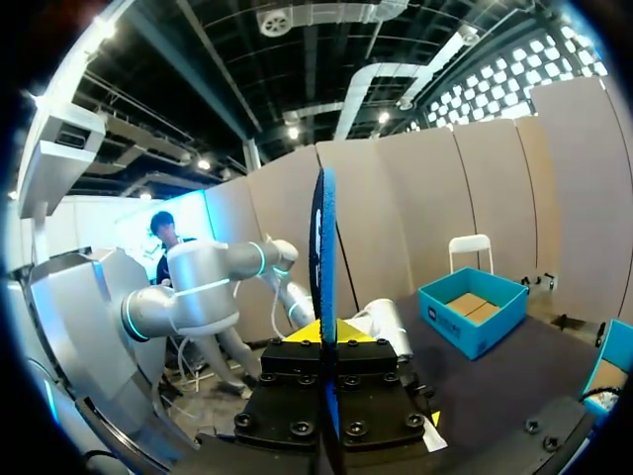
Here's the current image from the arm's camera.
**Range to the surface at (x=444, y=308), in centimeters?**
61.3 cm.

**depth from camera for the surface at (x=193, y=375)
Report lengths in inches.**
Its depth is about 63.7 in.

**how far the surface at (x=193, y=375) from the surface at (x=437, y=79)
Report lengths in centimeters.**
Best guess: 718.6 cm.

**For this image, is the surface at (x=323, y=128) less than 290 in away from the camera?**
Yes

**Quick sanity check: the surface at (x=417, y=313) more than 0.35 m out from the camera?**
Yes

